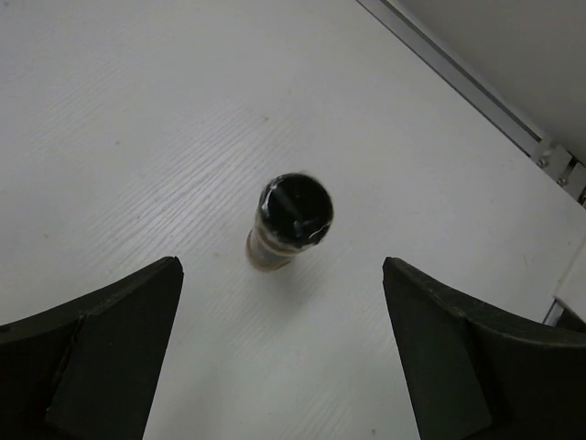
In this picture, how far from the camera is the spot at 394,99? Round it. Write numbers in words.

thirty-five centimetres

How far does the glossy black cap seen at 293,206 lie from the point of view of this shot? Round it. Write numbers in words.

nineteen centimetres

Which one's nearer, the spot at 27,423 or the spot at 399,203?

the spot at 27,423

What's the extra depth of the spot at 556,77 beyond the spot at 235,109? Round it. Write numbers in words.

six centimetres

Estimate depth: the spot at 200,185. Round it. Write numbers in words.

twenty-nine centimetres

